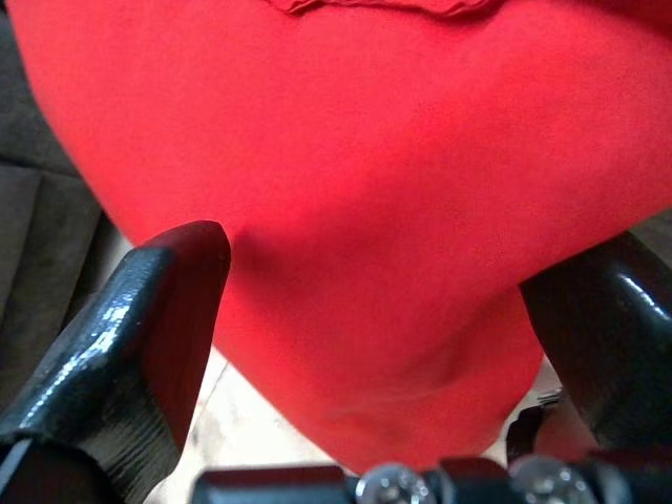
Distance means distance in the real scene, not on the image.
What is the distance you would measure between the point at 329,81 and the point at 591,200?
5.4cm

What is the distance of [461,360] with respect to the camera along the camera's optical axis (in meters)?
0.096

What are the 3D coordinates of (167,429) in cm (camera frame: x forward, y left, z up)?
(6.5, 2.6, -2.8)

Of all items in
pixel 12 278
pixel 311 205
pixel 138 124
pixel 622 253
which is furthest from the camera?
pixel 12 278

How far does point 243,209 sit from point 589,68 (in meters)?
0.075

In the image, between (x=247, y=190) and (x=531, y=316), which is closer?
(x=531, y=316)

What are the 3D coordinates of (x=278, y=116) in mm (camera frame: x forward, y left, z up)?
(97, 13, 30)

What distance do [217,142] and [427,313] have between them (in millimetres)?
67

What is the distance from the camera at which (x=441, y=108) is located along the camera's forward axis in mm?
74

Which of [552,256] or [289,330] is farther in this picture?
[289,330]

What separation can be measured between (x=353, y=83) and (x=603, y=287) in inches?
2.27

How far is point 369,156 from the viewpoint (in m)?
0.083

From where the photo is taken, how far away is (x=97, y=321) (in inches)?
2.24

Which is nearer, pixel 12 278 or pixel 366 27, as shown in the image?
pixel 366 27

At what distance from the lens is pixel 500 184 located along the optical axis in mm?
70

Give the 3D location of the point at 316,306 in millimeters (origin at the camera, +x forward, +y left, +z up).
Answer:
(98, 5, -14)

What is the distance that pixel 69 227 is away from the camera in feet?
2.813

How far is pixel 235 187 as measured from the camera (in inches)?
4.13

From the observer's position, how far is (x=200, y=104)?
0.110 m

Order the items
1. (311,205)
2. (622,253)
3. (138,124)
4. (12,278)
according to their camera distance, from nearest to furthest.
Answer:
(622,253) → (311,205) → (138,124) → (12,278)

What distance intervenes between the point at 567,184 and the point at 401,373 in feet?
0.186

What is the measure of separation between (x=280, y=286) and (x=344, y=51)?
0.053 metres

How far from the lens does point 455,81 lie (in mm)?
72
